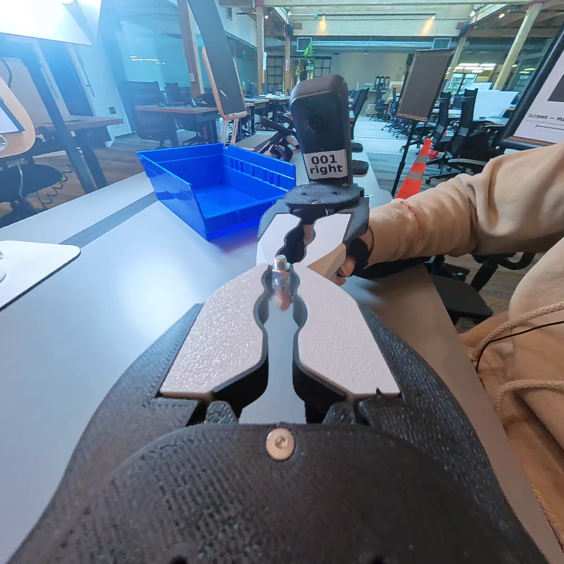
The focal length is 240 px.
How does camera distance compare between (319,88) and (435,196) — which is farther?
(435,196)

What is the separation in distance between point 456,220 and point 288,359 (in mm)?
298

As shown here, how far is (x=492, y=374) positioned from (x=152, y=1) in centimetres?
692.0

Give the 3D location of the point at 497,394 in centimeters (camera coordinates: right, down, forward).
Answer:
(20.0, 10.5, 21.9)

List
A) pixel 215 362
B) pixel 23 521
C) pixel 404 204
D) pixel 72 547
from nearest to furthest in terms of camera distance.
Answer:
pixel 72 547 < pixel 215 362 < pixel 23 521 < pixel 404 204

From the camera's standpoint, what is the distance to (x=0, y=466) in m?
0.17

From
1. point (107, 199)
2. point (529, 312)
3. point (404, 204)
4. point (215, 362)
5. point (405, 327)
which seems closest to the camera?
point (215, 362)

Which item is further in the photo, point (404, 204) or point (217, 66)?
point (217, 66)

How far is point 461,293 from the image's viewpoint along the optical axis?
1.473 feet

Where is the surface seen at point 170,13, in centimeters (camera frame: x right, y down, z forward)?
(-208.0, -499.9, 440.3)

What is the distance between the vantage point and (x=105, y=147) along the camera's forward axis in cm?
438.3

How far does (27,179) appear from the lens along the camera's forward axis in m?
1.60

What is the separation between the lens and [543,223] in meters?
0.28

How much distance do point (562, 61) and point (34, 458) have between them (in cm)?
96.1

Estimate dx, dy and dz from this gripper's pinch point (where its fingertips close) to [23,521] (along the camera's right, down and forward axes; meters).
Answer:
(-0.161, 0.158, 0.003)

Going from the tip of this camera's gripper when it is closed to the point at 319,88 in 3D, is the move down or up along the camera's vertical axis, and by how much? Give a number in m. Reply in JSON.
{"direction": "up", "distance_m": 0.135}

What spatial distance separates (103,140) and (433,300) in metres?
2.41

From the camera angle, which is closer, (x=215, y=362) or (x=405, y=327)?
(x=215, y=362)

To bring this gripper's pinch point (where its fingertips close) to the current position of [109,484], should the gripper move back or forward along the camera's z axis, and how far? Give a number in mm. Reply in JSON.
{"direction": "back", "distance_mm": 101}

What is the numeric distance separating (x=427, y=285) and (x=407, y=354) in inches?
12.53

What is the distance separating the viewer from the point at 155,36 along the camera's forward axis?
4.50m

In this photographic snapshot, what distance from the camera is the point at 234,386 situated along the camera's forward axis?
66mm

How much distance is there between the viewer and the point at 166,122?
3055 millimetres

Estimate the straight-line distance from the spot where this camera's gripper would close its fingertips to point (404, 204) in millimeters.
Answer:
277

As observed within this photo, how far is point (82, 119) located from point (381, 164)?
3779 millimetres

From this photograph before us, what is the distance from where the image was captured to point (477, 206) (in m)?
0.32

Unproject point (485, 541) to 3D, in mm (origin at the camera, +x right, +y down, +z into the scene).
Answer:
(33, 42, 38)
